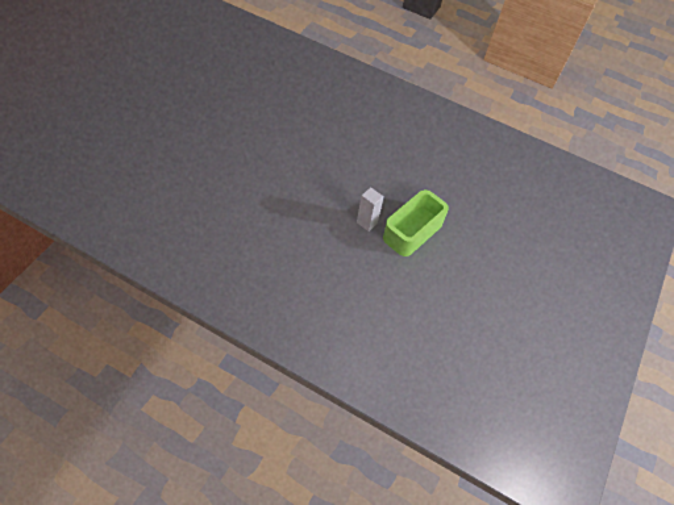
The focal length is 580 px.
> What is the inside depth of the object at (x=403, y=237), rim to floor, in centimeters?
4 centimeters
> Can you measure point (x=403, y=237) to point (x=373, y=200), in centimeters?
9 centimeters
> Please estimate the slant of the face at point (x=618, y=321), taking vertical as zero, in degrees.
90°
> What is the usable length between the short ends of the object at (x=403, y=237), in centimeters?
10 centimeters
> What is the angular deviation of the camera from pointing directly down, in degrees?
32°
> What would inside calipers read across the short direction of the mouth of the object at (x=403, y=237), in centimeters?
5 centimeters
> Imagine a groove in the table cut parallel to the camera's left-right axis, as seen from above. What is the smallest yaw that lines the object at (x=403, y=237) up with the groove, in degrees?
46°
